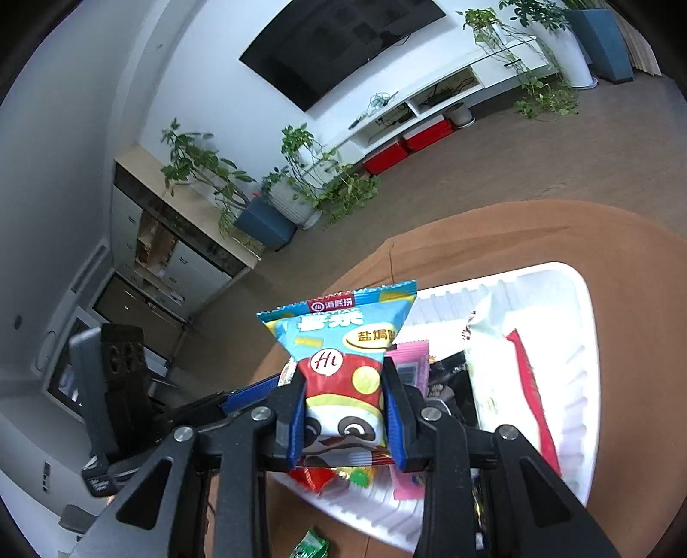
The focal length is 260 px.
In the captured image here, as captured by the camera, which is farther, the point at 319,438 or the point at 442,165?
the point at 442,165

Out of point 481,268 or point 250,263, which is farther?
point 250,263

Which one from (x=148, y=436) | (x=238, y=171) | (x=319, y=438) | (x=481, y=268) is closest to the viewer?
(x=319, y=438)

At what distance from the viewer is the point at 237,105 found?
5.222ft

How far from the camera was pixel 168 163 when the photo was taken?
214.0cm

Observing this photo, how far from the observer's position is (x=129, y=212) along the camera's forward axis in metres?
2.48

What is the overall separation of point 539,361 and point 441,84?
1.83m

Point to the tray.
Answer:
(584, 326)

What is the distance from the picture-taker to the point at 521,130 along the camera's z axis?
3.053 feet

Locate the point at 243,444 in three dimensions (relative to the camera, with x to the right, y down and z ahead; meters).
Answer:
(-0.029, 0.041, 0.063)

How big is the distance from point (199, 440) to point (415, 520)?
0.15 metres

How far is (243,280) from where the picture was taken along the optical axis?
2.87m

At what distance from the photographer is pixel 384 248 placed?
351 mm

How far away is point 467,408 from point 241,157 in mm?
2506

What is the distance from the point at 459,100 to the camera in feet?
3.96

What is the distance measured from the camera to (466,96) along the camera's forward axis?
1130 mm

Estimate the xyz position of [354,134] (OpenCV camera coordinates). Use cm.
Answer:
(6.6, -111.5, 154.4)

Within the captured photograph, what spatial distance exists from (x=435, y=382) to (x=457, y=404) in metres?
0.02
